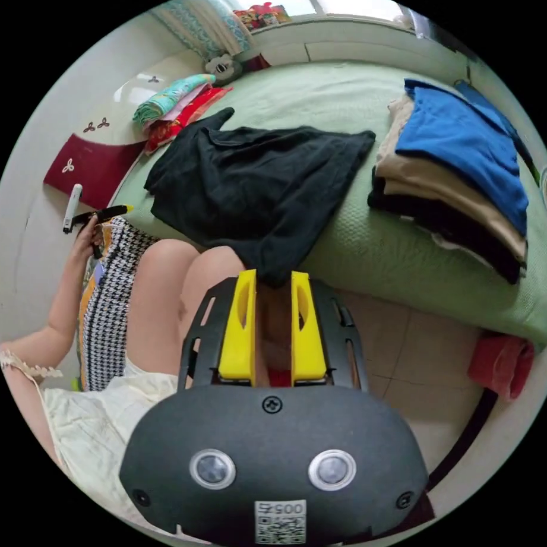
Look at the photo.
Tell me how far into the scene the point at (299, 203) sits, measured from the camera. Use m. That's 0.275 m.
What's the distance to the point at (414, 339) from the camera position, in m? About 0.528 m.
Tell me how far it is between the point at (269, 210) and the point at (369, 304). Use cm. Around 60.5 cm.
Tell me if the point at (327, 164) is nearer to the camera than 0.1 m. no
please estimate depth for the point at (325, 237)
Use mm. It's about 276 mm away.
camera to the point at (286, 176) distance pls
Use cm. Maybe 29.8 cm.
